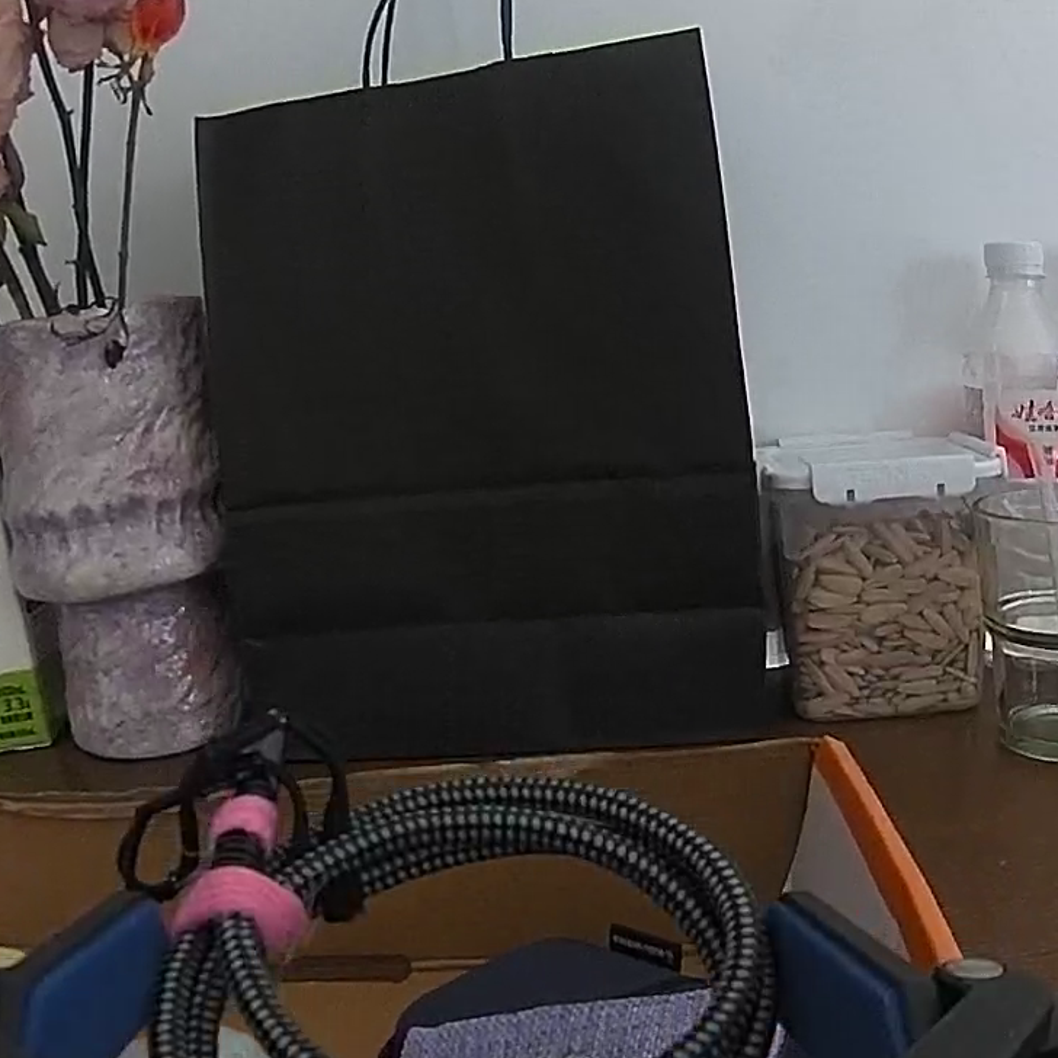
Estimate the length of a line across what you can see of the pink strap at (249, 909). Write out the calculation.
Physical span ≈ 1.8 cm
Edge pixels: (180, 896), (310, 921)
Apparent span = √((310 − 180)² + (921 − 896)²) = 132 px
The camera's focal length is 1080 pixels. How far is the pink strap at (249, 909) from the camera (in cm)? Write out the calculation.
Distance = focal length × physical span / apparent span = 1080 × 1.8 / 132 = 14.7 cm
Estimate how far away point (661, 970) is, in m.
0.262
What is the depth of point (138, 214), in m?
0.585
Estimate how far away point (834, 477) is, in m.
0.454
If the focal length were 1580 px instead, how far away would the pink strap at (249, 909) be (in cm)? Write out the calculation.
Distance = focal length × physical span / apparent span = 1580 × 1.8 / 132 = 21.5 cm
